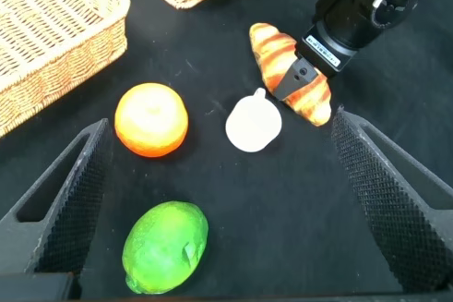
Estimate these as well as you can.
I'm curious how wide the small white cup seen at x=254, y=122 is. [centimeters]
I'd estimate 6.2 centimeters.
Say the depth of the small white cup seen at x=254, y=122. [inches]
About 12.6 inches from the camera.
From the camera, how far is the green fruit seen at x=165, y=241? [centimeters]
The green fruit seen at x=165, y=241 sits about 23.2 centimeters away.
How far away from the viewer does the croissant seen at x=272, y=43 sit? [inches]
Looks like 14.9 inches.
